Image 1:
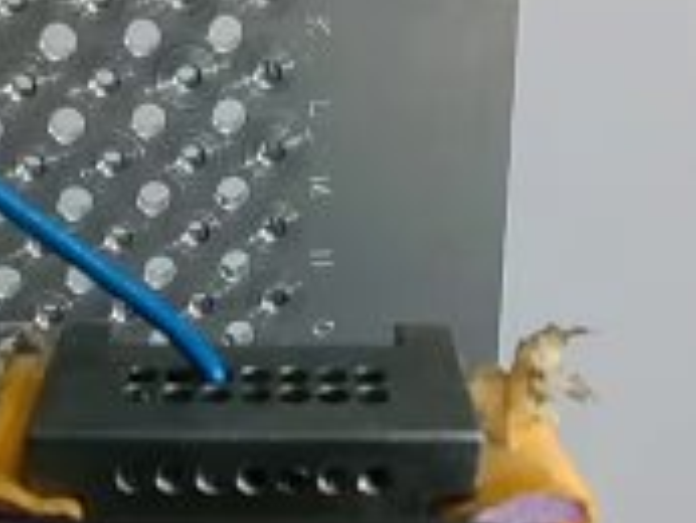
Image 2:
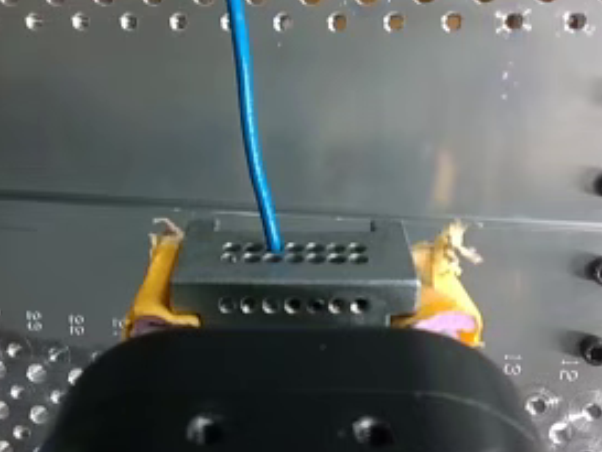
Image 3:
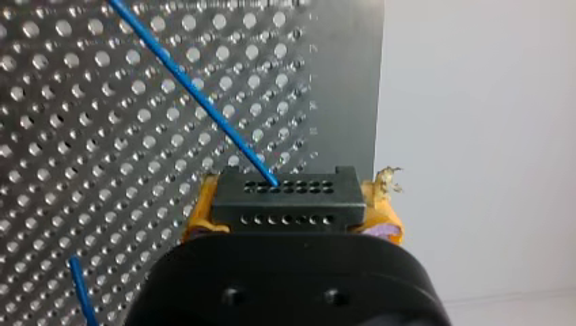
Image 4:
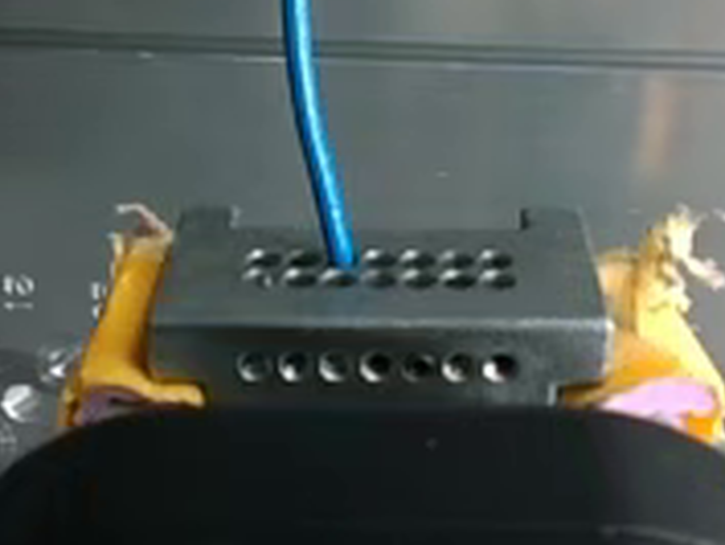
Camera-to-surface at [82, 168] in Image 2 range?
27.2 cm

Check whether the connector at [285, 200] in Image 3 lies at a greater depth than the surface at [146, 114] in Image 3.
no

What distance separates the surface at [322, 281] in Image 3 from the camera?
7.9 cm

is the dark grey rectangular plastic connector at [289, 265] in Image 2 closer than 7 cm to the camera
no

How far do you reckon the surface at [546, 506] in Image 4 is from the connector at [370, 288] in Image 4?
4.6 cm

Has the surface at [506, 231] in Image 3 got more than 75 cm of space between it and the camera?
no

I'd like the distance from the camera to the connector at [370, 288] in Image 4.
12.4 cm

